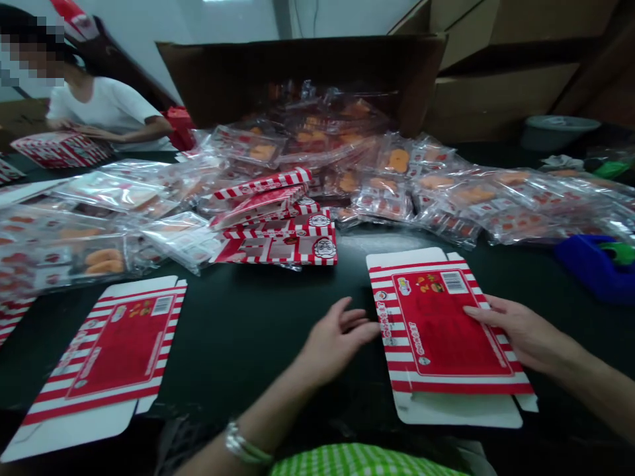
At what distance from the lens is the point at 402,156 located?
567mm

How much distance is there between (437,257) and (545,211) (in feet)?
1.108

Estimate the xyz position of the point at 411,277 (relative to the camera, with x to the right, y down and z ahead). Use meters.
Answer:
(0.146, 0.081, 0.317)

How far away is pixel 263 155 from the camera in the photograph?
581 millimetres

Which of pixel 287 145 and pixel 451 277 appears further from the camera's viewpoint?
pixel 287 145

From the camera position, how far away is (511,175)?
0.511m

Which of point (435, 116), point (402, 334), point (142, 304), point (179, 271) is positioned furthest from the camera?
point (435, 116)

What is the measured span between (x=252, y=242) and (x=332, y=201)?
0.907 ft

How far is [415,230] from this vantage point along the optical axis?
52.0 centimetres

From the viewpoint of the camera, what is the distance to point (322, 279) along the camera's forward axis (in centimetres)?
42.3

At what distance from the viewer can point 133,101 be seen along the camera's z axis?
941mm

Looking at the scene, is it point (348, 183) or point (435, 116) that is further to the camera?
point (435, 116)

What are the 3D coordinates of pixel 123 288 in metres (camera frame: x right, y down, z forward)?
(-0.376, 0.130, 0.421)

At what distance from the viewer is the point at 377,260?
1.175 ft

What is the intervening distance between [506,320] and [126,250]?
2.207 feet

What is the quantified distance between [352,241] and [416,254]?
0.158 metres

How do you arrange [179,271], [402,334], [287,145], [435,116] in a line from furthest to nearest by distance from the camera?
[435,116], [287,145], [179,271], [402,334]

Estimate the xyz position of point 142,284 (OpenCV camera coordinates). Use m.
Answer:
(-0.344, 0.122, 0.425)

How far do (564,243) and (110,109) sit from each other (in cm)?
171.5

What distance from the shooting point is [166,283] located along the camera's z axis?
422 mm

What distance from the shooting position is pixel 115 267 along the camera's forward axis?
0.439m

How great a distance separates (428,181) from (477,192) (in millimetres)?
119
